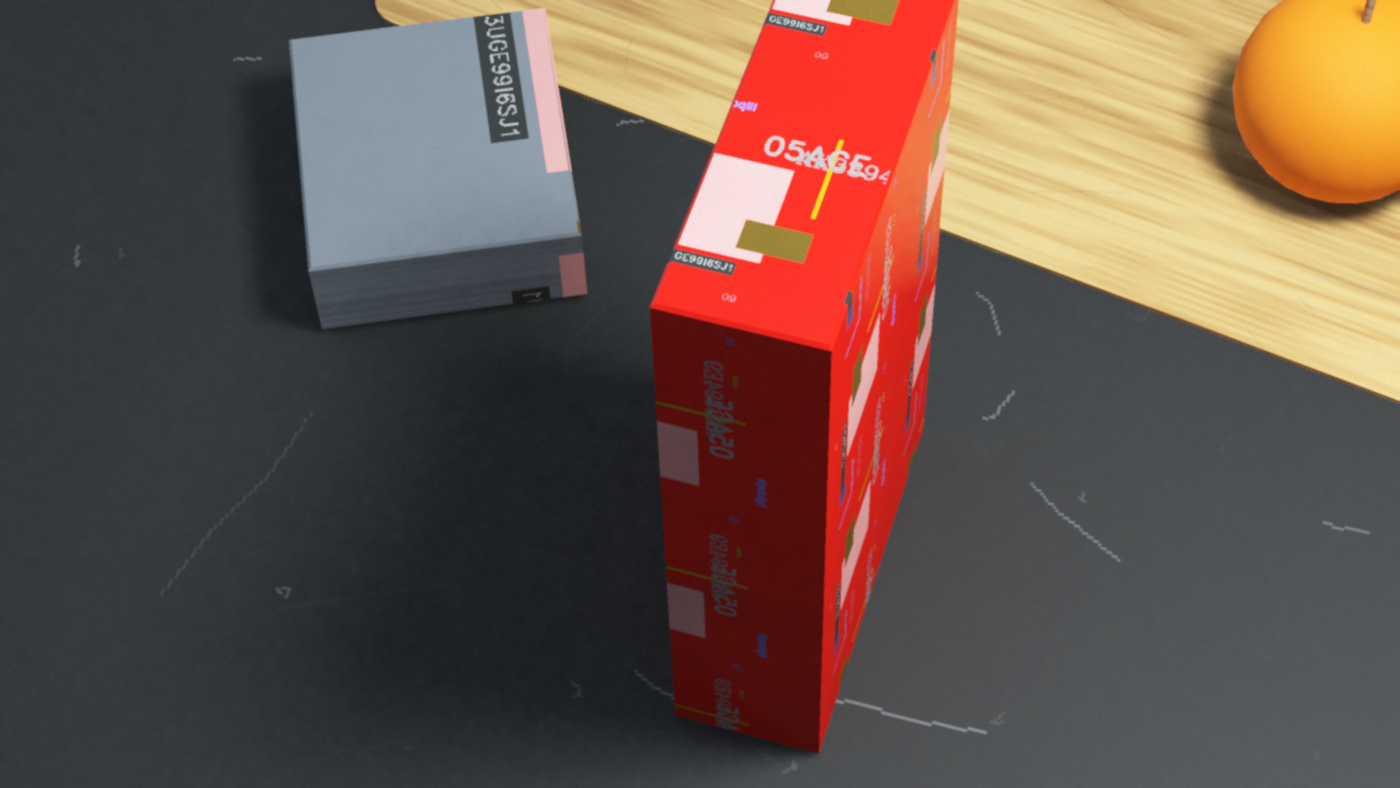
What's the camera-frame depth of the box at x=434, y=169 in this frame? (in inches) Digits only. 28.2
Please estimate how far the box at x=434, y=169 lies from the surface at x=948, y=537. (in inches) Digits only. 6.6
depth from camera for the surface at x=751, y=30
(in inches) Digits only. 30.6
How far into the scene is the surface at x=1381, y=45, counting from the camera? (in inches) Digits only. 27.4
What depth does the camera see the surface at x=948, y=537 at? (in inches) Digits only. 26.8
